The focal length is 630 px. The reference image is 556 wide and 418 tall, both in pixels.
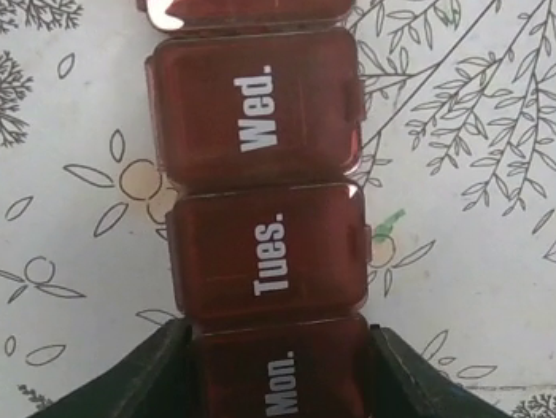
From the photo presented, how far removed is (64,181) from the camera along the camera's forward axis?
0.456ft

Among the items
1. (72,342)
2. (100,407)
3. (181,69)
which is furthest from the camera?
(72,342)

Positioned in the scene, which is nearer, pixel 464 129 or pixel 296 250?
pixel 296 250

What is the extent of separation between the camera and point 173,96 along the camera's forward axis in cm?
11.9

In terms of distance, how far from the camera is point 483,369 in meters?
0.161

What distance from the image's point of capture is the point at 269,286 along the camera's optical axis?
0.414 ft

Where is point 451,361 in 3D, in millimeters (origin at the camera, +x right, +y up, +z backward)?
(46, -40, -159)

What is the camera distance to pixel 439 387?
0.099 metres

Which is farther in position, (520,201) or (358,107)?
(520,201)

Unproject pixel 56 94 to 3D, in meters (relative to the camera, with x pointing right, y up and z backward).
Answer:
(-0.047, 0.024, -0.136)

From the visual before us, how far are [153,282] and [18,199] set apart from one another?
0.035 metres

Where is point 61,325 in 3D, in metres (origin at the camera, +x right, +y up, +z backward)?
(-0.051, -0.027, -0.145)

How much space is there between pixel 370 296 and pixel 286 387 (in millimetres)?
36

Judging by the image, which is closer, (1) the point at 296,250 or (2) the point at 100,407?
(2) the point at 100,407

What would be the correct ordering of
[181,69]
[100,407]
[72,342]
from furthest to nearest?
[72,342] → [181,69] → [100,407]

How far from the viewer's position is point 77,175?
13.9 cm

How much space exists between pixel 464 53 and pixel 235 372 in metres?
0.088

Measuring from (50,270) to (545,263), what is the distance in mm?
121

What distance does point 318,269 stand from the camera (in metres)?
0.127

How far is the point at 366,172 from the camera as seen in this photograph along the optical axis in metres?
0.147

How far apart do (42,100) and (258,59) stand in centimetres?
4.9

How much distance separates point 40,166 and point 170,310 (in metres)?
0.044

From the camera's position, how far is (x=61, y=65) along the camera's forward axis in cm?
13.5
